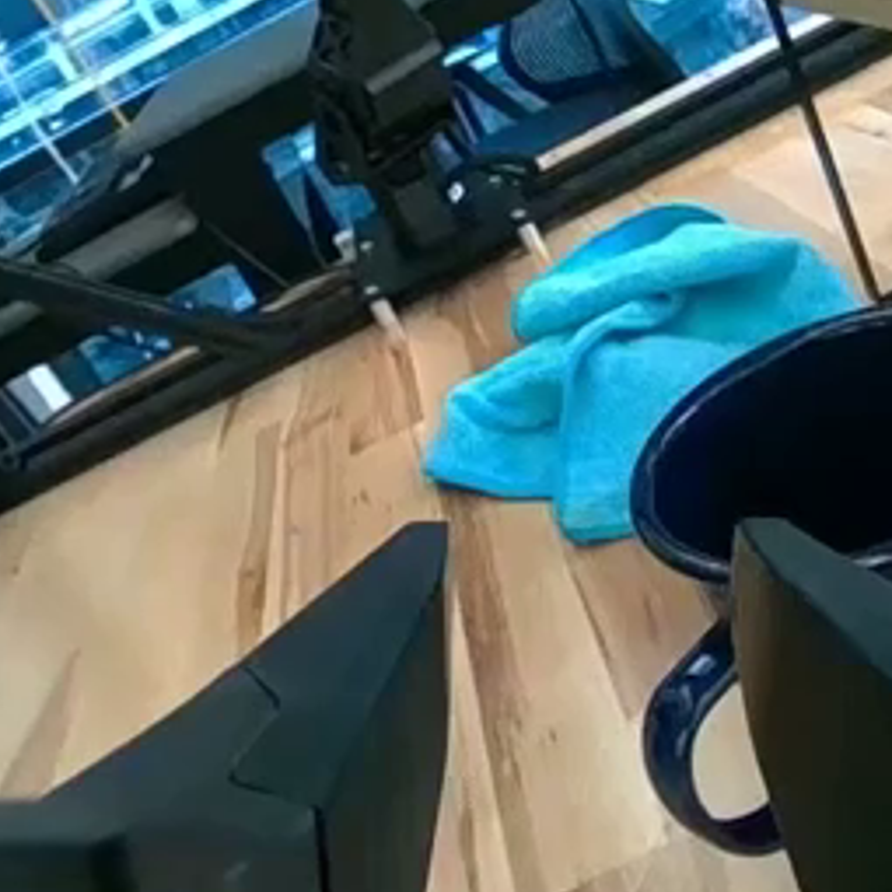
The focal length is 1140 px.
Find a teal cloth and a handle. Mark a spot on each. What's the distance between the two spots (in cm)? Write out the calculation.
Teal cloth: pixel (680, 288), depth ≈ 51.9 cm
Handle: pixel (704, 673), depth ≈ 24.5 cm
Offset in the image plane ≈ 11.1 cm
Depth offset = 51.9 - 24.5 = 27.4 cm
Distance = √(offset in the image plane² + depth offset²) = √(11.1² + 27.4²) = 29.6 cm
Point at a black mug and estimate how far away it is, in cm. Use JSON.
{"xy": [876, 428], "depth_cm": 30.2}
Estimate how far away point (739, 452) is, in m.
0.302
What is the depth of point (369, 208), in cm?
76.0
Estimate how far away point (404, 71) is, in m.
0.679
